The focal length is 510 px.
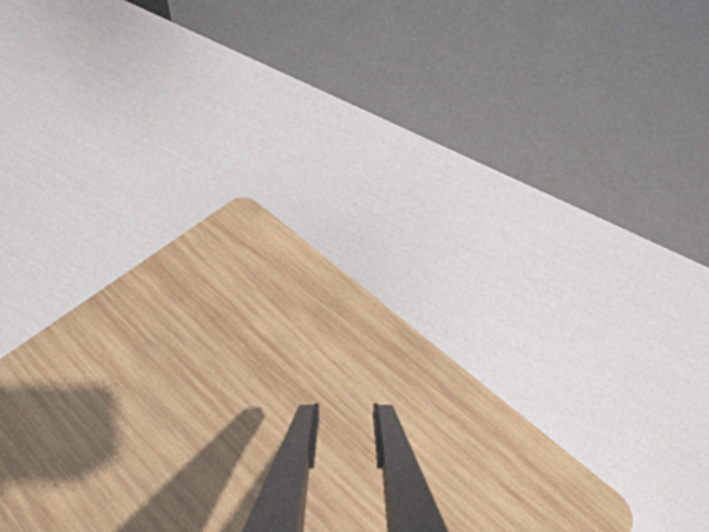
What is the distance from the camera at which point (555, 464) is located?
237mm

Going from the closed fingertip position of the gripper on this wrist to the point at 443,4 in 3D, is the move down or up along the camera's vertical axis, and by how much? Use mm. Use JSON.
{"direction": "up", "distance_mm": 969}

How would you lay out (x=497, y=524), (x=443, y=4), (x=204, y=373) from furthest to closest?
(x=443, y=4) > (x=204, y=373) > (x=497, y=524)

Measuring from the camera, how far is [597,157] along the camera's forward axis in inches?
57.17

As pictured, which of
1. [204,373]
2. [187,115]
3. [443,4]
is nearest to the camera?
[204,373]

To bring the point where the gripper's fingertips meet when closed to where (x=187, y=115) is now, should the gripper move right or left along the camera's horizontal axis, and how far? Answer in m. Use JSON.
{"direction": "left", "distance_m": 0.106}

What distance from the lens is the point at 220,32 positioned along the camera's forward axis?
5.141ft

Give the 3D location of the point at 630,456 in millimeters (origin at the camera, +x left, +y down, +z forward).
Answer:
(-131, 90, 243)

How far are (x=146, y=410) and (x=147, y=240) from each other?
95 millimetres

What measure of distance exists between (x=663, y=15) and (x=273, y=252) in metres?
2.267

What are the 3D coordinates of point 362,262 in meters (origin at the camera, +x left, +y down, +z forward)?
(-0.004, -0.002, 0.287)

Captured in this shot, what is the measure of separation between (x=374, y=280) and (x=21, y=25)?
1.042 ft

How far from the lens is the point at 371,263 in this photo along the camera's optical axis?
28.7 centimetres

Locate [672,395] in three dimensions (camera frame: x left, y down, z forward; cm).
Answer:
(-16.4, 6.7, 26.4)

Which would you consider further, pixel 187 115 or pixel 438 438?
pixel 187 115

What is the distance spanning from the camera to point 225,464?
220 mm

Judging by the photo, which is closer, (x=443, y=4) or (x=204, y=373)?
(x=204, y=373)

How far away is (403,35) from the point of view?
5.487ft

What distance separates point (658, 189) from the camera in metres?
1.409

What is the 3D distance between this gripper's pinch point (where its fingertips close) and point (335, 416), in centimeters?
6.6

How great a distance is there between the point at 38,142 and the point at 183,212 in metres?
0.104

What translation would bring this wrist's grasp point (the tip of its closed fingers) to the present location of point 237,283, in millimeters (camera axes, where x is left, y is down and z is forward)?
(59, -40, 95)

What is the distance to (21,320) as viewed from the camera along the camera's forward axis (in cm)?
24.5

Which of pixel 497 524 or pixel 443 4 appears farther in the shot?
pixel 443 4

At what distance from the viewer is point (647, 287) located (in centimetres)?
30.0

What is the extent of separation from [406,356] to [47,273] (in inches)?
7.36

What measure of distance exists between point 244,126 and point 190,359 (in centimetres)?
16.3
